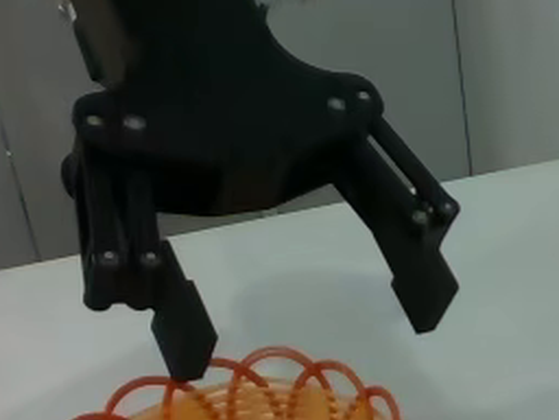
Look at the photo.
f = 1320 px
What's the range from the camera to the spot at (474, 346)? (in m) 0.607 m.
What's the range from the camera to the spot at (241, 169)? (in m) 0.368 m.
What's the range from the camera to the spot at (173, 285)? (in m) 0.365 m.
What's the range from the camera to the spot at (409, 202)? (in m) 0.387 m.
